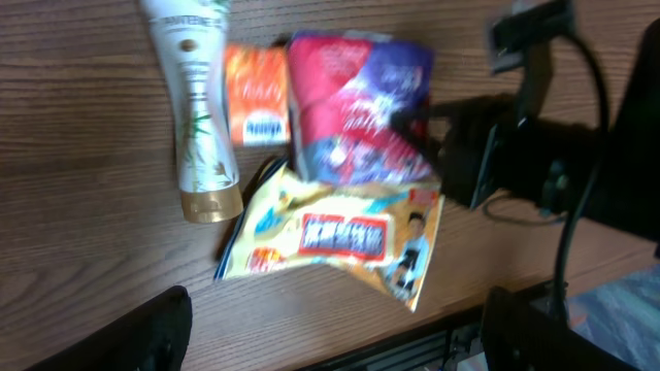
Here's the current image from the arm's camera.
Query: Which side of the frame, right or left, is free of the Pantene tube?
Result: right
Query: The Pantene tube would end up on which side, left or right, if the picture were turned through 180°?
Result: right
